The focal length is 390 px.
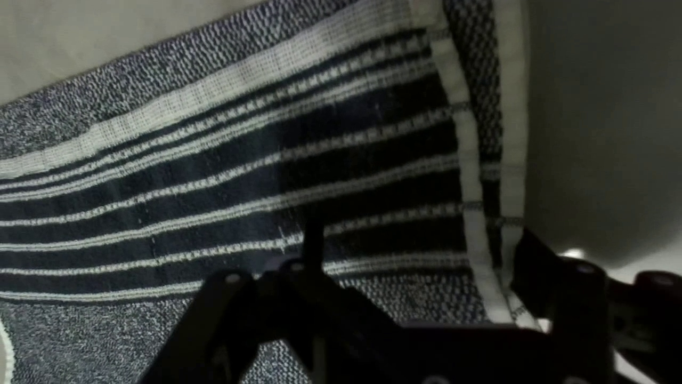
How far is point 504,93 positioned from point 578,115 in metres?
0.038

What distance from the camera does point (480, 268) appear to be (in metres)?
0.149

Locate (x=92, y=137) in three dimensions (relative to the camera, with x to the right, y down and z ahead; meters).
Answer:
(-0.143, -0.032, 0.225)

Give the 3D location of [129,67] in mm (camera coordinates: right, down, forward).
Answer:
(-110, -66, 203)

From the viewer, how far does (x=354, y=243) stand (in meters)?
0.171

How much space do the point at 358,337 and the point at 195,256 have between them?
0.159m

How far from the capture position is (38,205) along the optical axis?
26.5 cm

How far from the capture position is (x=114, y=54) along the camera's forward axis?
225mm

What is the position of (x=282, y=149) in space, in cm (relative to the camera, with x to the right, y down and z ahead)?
(-2.6, -2.0, 17.2)

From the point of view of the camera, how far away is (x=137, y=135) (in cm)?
21.1

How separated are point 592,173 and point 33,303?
0.386 metres

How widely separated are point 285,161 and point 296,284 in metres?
0.072

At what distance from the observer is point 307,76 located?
0.160m

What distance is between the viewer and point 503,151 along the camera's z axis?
0.455 feet

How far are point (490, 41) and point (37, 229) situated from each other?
0.308 metres

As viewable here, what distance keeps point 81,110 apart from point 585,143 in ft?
0.829

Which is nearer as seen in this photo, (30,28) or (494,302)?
(494,302)

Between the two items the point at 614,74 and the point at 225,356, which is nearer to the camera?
the point at 225,356

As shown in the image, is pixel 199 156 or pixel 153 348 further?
pixel 153 348

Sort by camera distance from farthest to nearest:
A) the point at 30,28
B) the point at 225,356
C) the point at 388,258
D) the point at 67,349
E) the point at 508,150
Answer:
1. the point at 67,349
2. the point at 30,28
3. the point at 388,258
4. the point at 508,150
5. the point at 225,356

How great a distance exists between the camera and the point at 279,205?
0.181 m

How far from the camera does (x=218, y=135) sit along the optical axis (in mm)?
188

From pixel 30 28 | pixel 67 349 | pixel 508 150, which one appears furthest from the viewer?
pixel 67 349
